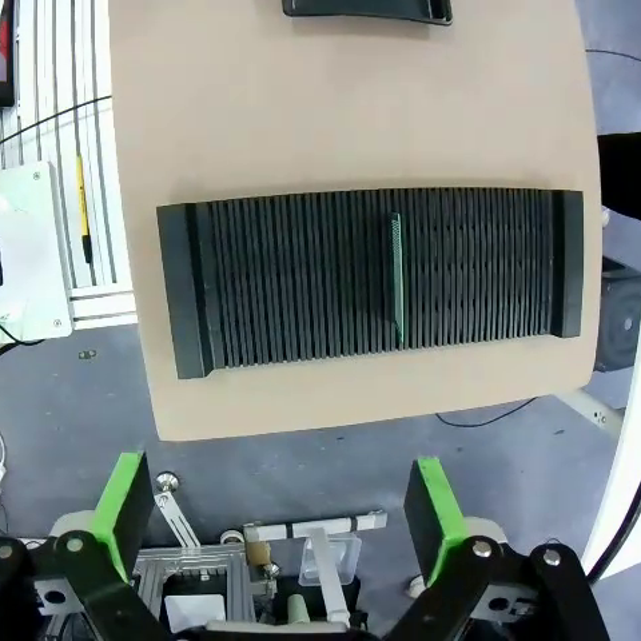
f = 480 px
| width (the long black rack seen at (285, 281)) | 18 centimeters |
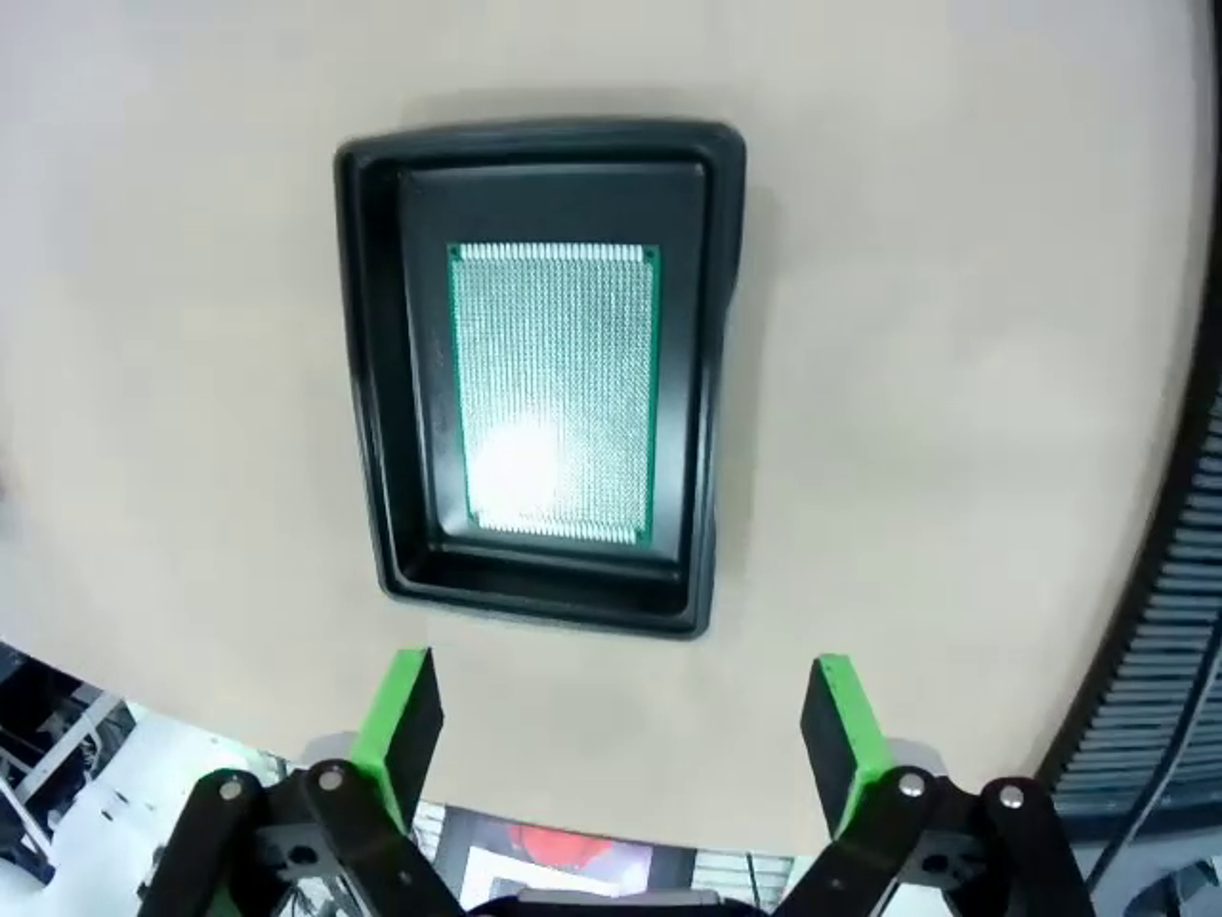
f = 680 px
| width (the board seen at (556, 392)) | 8 centimeters |
